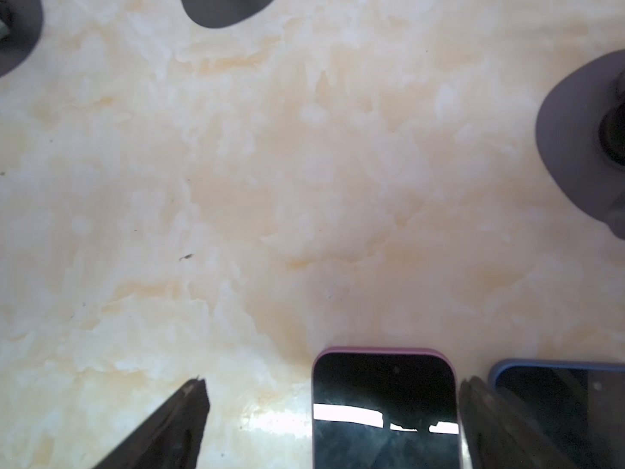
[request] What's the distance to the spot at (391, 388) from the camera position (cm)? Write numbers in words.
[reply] fourteen centimetres
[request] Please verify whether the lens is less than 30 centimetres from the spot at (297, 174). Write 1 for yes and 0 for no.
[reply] 1
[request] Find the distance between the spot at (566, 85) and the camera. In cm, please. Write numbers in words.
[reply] fourteen centimetres
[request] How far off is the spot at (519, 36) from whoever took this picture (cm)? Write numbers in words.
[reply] fifteen centimetres
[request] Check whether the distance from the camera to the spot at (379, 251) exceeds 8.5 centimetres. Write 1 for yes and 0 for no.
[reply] 1
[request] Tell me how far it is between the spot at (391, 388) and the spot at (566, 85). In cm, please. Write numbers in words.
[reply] seventeen centimetres
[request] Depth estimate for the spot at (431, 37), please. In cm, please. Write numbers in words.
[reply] sixteen centimetres
